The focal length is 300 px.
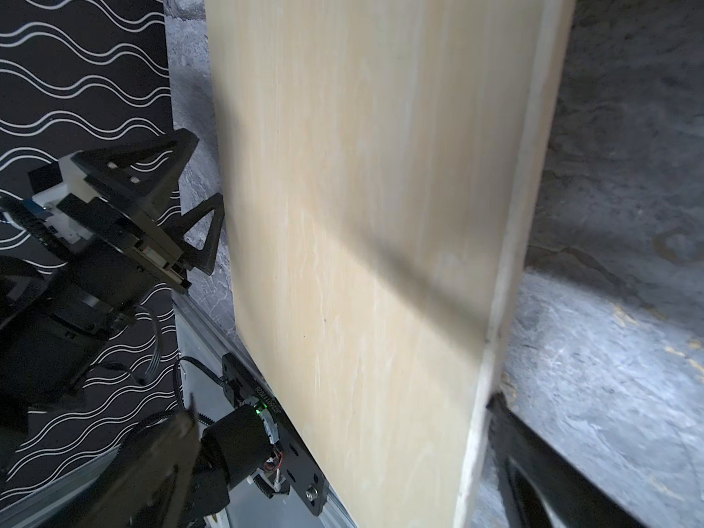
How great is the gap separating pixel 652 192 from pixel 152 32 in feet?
1.70

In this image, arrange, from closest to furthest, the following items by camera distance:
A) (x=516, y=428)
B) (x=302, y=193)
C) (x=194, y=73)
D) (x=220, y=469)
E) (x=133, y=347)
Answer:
(x=516, y=428), (x=302, y=193), (x=220, y=469), (x=194, y=73), (x=133, y=347)

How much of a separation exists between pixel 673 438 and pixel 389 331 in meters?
0.11

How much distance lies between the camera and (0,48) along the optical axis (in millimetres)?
288

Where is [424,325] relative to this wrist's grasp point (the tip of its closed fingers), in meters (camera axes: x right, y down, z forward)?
(0.032, -0.026, 0.026)

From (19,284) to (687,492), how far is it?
0.37 metres

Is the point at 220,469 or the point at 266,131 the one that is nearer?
the point at 266,131

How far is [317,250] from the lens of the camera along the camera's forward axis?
17.1cm

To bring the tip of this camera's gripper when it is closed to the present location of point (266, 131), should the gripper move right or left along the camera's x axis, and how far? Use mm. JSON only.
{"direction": "left", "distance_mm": 55}

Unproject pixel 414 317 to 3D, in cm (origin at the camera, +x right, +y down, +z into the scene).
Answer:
(2.6, 2.1, 12.5)

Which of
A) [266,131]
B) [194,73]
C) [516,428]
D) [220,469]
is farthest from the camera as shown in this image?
[194,73]

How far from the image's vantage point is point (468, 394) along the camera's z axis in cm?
11.2

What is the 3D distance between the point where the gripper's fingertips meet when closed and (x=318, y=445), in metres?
0.14

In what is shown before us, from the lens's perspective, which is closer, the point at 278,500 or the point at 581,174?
the point at 581,174

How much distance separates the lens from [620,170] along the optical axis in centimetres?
11.2

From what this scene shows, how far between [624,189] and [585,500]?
101 millimetres

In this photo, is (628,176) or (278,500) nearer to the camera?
(628,176)

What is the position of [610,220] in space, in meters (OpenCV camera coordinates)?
(0.100, -0.016, 0.117)

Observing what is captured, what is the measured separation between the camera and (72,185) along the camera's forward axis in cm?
20.2

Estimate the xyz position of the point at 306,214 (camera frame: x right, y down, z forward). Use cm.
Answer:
(-2.7, -2.7, 17.2)

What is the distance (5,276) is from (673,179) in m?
0.35

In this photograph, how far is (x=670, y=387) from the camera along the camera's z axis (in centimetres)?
11.6

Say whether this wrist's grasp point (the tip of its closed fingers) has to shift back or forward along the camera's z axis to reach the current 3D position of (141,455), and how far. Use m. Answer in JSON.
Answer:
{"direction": "back", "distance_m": 0.022}

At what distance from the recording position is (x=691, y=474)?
0.12 m

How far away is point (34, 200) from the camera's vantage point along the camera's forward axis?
211 mm

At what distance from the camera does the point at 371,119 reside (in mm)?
123

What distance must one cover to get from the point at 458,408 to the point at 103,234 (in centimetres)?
23.8
